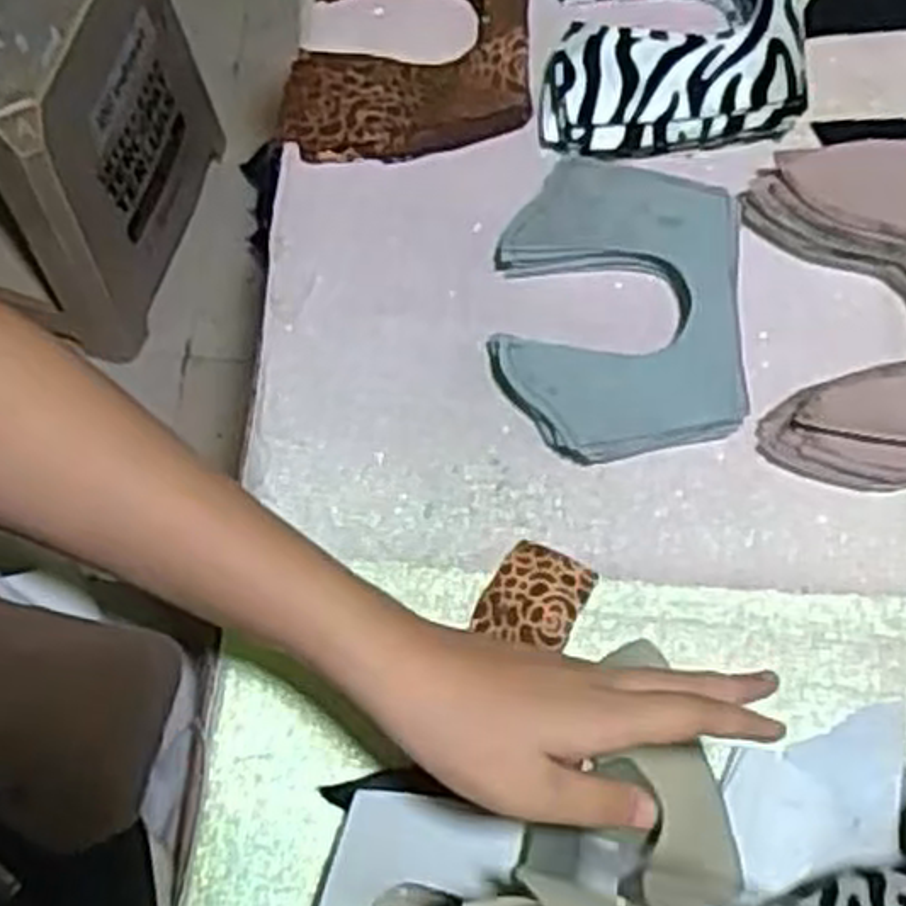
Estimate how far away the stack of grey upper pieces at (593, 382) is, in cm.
61.2
